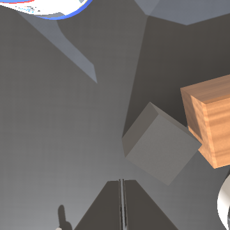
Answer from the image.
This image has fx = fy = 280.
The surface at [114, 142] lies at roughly 16.1 centimeters from the camera.
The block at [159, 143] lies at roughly 13.3 centimeters from the camera.
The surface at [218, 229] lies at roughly 17.9 centimeters from the camera.
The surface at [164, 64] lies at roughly 15.0 centimeters from the camera.
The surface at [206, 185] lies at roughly 17.0 centimeters from the camera.
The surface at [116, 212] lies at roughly 8.8 centimeters from the camera.
